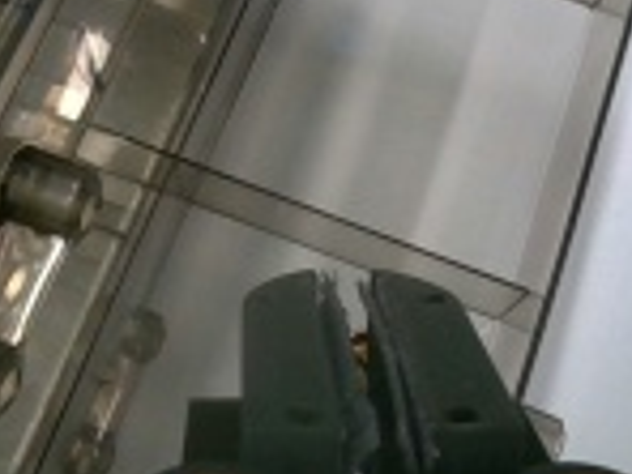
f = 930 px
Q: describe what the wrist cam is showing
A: Two dark gripper fingers point at a shiny grey surface with straight panel edges, with a metallic cylindrical part over on the left.
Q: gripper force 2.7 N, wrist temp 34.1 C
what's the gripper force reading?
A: 2.7 N
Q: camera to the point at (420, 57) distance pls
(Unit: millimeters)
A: 226 millimetres
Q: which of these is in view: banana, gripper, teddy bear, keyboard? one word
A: Gripper
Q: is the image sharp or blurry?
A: It's blurry and low-res, with soft edges throughout.
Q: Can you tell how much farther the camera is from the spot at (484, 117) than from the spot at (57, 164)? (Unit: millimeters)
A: 104 millimetres
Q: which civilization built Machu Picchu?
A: The Inca built Machu Picchu in the 15th century.
